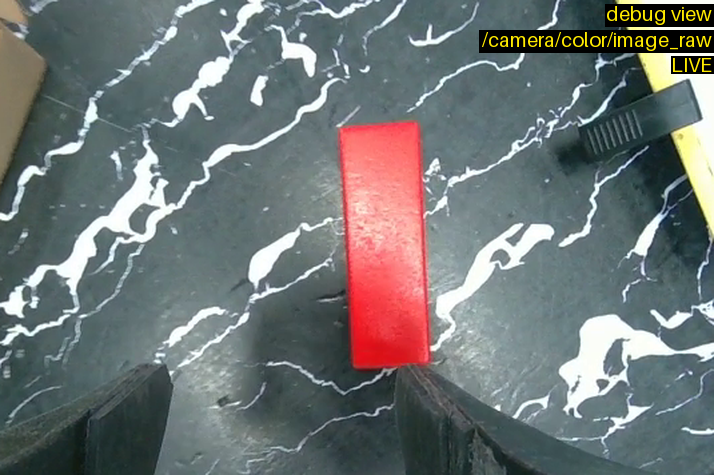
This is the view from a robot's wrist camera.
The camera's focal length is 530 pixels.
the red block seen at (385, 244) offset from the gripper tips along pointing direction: 55 millimeters
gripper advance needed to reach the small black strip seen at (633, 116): 64 millimeters
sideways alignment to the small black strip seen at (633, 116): 110 millimeters right
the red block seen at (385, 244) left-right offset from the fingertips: 37 millimeters right
